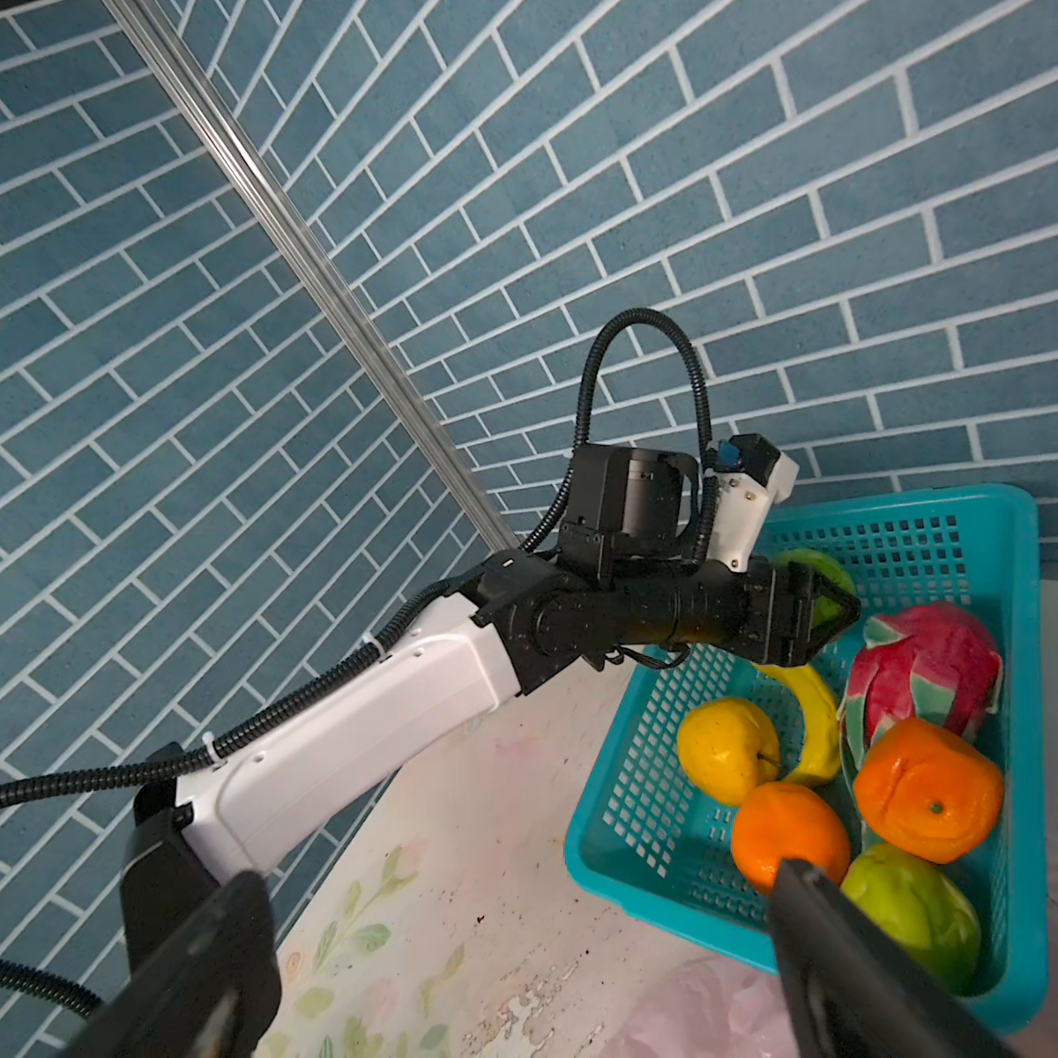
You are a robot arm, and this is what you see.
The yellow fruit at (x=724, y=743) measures 7.6 cm across.
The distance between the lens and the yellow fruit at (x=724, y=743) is 45.8 cm.
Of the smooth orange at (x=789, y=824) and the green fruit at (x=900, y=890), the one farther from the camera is the smooth orange.
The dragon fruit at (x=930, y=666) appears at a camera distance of 39.4 cm.
